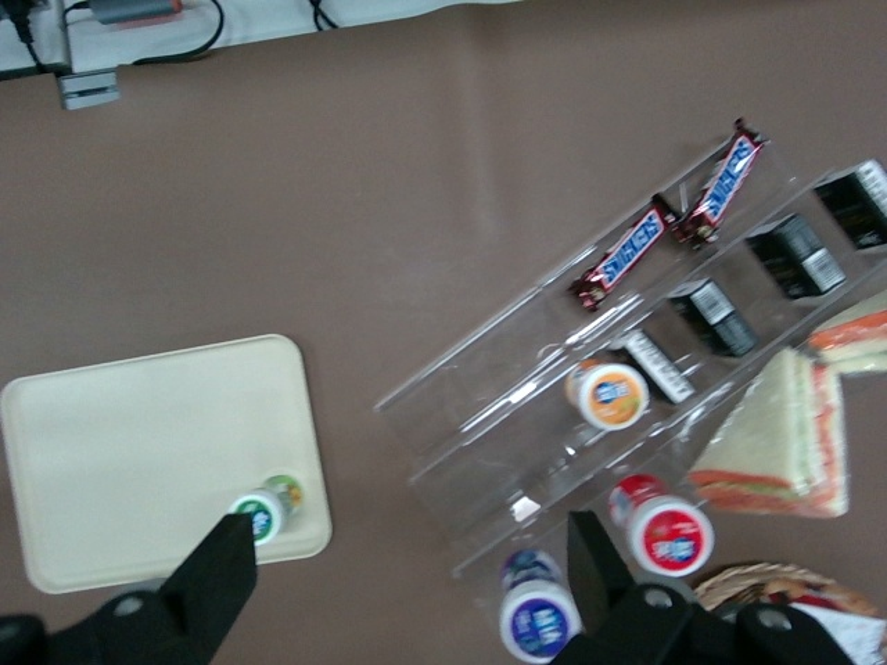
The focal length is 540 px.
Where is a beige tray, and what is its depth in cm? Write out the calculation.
Pixel: (130, 453)
Endpoints: (14, 493), (314, 441)
Size in pixels = sqrt((314 - 14)^2 + (493 - 441)^2) = 304 px
Real size ≈ 38.3 cm
Distance from the camera = focal length * real size / size in pixels = 540 * 38.3 / 304 = 68.0 cm
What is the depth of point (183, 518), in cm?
64.0
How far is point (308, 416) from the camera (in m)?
0.63
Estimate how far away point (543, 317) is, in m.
0.61
